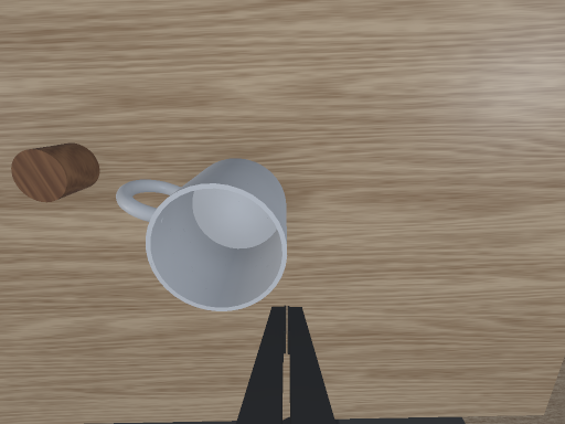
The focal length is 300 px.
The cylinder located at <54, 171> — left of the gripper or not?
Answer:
Yep.
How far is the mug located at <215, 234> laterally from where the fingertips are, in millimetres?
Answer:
67 mm to the left.
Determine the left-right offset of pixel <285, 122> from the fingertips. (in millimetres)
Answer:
2 mm to the left.
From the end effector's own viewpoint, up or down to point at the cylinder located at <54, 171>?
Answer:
Up.
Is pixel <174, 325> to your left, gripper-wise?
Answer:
Yep.
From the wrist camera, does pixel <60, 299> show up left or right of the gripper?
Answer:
Left.
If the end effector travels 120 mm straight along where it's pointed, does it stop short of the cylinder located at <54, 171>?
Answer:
Nope.
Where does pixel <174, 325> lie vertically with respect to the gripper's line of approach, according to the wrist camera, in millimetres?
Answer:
118 mm down.
